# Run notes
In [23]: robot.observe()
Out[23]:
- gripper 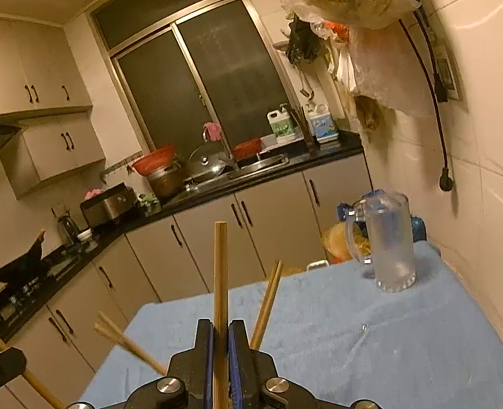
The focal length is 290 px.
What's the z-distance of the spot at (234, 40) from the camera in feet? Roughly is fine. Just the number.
6
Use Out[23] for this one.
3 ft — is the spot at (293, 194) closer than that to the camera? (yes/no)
No
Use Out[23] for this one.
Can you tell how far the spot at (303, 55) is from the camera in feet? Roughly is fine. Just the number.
5
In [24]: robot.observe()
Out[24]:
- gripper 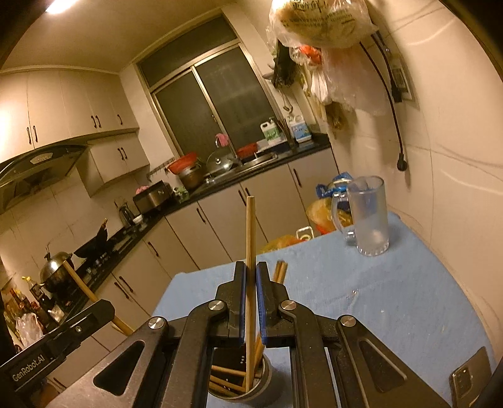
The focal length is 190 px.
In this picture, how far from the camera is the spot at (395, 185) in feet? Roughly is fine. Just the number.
2
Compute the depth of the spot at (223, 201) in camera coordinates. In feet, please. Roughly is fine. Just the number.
5
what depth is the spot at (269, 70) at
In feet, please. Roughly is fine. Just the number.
5
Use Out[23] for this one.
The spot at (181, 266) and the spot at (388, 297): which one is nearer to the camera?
spot at (388, 297)
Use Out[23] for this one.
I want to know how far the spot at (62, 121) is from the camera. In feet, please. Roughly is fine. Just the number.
5
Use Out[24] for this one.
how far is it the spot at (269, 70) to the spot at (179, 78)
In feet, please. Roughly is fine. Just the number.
3
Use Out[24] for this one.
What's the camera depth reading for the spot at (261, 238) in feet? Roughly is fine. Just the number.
5
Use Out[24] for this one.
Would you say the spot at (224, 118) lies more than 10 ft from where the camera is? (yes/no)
No
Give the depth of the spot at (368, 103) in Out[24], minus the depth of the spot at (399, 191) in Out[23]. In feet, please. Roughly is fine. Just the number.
-2
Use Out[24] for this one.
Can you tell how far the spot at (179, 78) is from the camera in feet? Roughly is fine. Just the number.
5
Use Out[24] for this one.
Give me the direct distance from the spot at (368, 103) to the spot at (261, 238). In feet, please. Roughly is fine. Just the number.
4
